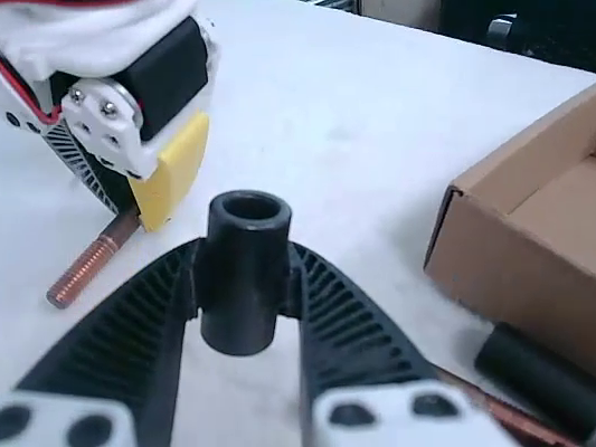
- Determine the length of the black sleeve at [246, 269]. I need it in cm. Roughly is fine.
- 4 cm
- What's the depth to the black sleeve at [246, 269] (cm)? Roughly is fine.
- 12 cm
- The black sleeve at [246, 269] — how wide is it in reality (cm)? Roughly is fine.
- 2 cm
